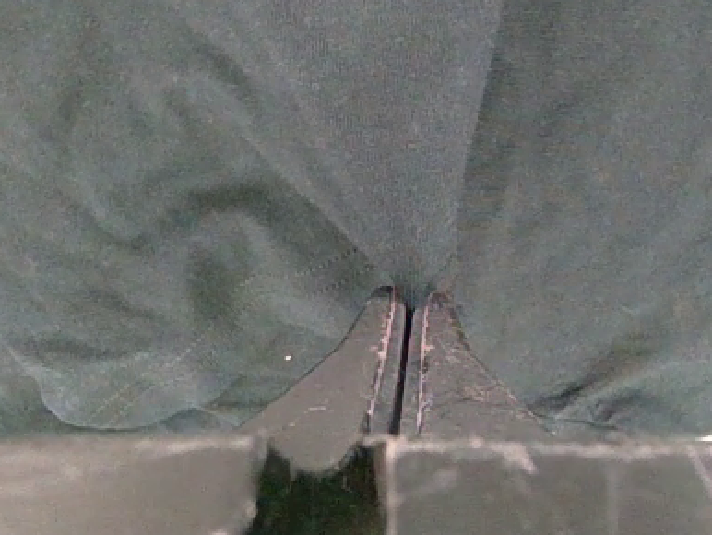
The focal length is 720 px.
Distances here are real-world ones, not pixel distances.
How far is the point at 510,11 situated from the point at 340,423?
0.12 m

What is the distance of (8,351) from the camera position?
8.55 inches

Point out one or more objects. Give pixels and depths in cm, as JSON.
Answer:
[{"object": "black t-shirt", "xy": [218, 47], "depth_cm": 16.5}]

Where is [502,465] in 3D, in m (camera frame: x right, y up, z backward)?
(0.007, -0.009, -0.034)

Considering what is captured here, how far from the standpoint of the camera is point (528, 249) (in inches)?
7.71

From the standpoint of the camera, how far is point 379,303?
135 mm

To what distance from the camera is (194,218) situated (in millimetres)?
193

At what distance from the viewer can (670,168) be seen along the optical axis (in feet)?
0.60

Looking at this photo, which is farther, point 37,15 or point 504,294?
point 504,294

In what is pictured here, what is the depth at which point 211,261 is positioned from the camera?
0.649 feet

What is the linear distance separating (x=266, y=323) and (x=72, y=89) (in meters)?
0.08

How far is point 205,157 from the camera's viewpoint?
0.601 ft

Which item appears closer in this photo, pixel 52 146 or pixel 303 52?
pixel 303 52

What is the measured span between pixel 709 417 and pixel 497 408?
172mm

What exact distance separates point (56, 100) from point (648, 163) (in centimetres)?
14.8

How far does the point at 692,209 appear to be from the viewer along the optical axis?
18.8 centimetres

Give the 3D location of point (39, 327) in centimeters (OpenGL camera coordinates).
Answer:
(-8.6, -1.6, -20.9)

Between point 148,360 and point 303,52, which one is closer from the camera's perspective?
point 303,52
